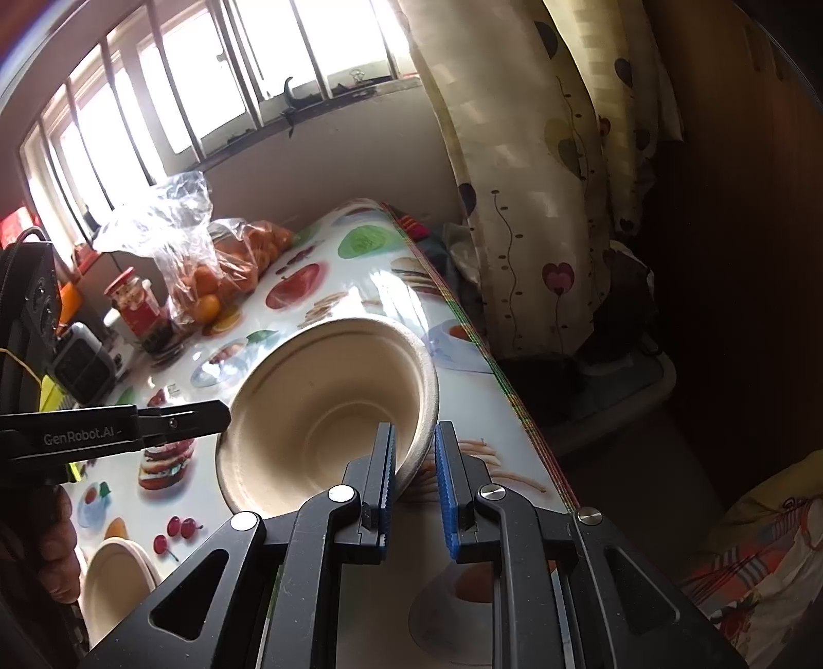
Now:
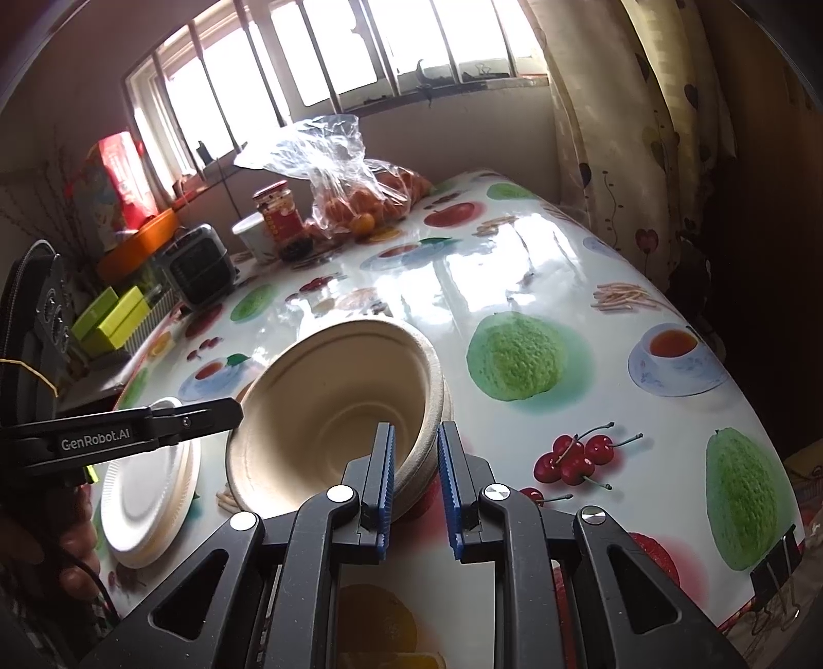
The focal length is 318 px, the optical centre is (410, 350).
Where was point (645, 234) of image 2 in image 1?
[555, 269]
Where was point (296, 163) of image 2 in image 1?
[146, 240]
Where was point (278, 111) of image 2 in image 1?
[145, 168]
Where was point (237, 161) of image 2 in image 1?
[97, 244]
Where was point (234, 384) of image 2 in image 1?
[103, 519]
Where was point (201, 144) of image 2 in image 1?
[87, 210]
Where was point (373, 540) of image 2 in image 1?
on the gripper
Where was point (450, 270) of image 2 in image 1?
hidden
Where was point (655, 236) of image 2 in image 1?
[568, 271]
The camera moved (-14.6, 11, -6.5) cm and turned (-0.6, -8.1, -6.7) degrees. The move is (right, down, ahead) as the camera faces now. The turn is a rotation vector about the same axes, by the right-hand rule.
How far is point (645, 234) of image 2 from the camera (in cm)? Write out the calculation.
Match in image 1: (555, 269)
Lens distortion: too large to triangulate
Depth ≈ 38.6 cm
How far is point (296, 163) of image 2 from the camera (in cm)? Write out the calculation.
Match in image 1: (146, 240)
Lens distortion: too large to triangulate
Depth ≈ 47.1 cm
